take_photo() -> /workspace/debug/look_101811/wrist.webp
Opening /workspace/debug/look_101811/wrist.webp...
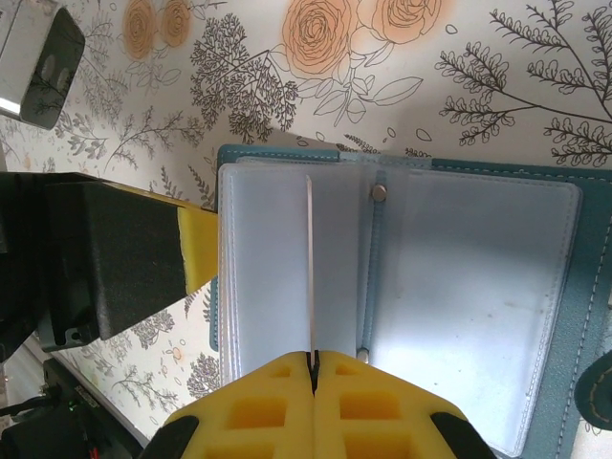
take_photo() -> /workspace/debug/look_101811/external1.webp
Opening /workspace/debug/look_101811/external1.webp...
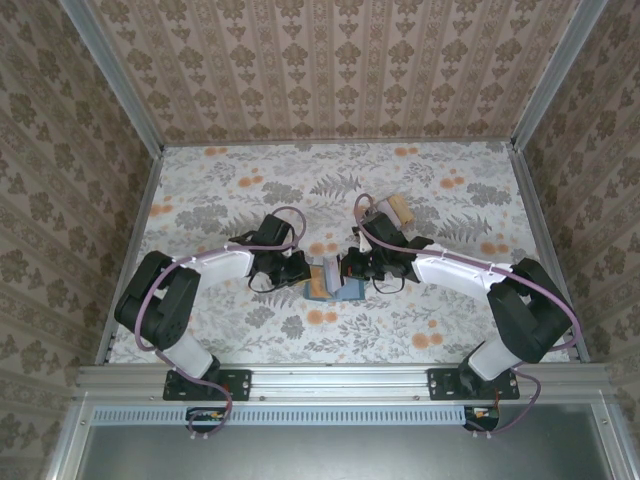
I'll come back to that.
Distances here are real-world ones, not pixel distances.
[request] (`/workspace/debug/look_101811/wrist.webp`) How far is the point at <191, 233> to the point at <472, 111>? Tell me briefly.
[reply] Straight-line distance, the point at <191, 233> to the point at <472, 111>: 4.5in.
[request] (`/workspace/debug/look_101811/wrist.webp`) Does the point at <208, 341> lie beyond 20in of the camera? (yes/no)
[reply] no
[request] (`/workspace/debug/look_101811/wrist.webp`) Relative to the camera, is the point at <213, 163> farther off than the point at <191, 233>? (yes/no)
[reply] yes
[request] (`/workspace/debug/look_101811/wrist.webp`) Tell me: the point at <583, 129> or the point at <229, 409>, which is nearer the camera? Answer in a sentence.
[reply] Depth-wise, of the point at <583, 129> and the point at <229, 409>, the nearer is the point at <229, 409>.
